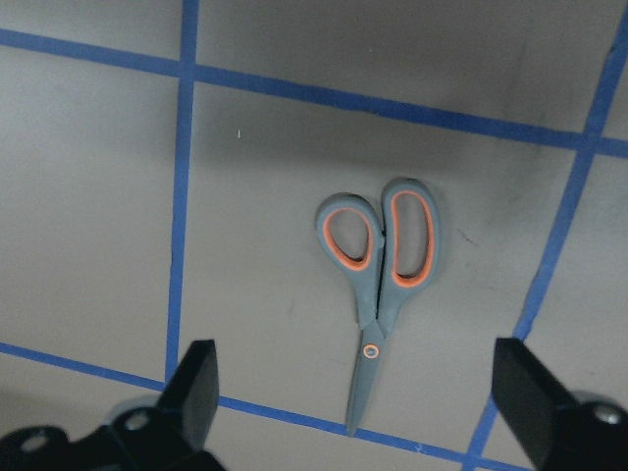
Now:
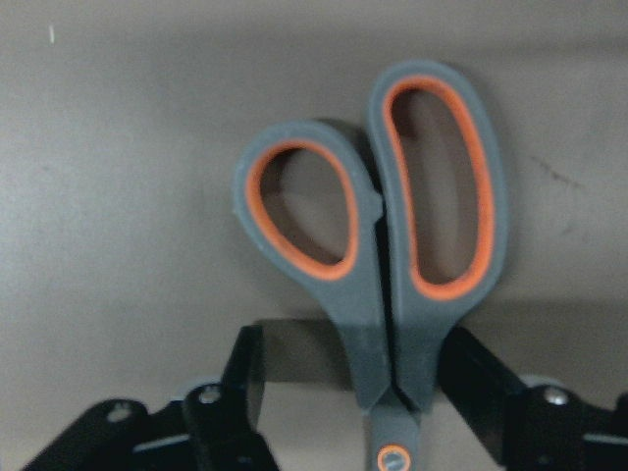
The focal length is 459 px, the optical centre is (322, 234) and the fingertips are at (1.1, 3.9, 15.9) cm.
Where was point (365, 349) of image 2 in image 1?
[366, 301]
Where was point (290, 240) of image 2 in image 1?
[340, 250]
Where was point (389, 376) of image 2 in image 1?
[374, 315]
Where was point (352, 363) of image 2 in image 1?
[359, 307]
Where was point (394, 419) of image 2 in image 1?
[374, 333]
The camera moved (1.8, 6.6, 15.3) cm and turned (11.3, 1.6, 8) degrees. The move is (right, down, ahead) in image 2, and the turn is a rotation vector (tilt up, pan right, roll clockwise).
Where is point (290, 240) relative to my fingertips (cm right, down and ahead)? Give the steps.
Same point in image 1: (340, 250)
Lens distortion: small
Without the rotation = (340, 250) rotated by (-11.3, -1.6, -8) degrees = (336, 340)
Parallax in y = 340 - 240 = 100 px
Pixels from centre = 340 - 234 = 106 px
Depth = (focal length * move down - pixels from centre * move ahead) / parallax = (459 * 6.6 - 106 * 15.3) / 100 = (3029.4 - 1621.8) / 100 = 1407.6 / 100 = 14.1 cm
Right of the camera = (x - centre x) * depth / focal length = (290 - 322) * 14.1 / 459 = -1.0 cm
Down from the camera = (y - centre y) * depth / focal length = (240 - 234) * 14.1 / 459 = 0.2 cm
From the fingertips = (right, down, depth) - fingertips = (-1.0, 0.2, 14.1) - (1.1, 3.9, 15.9) = (-2.1, -3.7, -1.8) cm
Between the fingers? no
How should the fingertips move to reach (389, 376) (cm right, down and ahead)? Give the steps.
Same point in image 1: (374, 315)
Lens distortion: small, but the point shifts too little to triangulate reliably
Depth by eye ~ 14.0 cm
Right of the camera = (x - centre x) * depth / focal length = (389 - 322) * 14.0 / 459 = 2.0 cm
Down from the camera = (y - centre y) * depth / focal length = (376 - 234) * 14.0 / 459 = 4.3 cm
From the fingertips = (right, down, depth) - fingertips = (2.0, 4.3, 14.0) - (1.1, 3.9, 15.9) = (0.9, 0.4, -1.9) cm
Between the fingers? yes
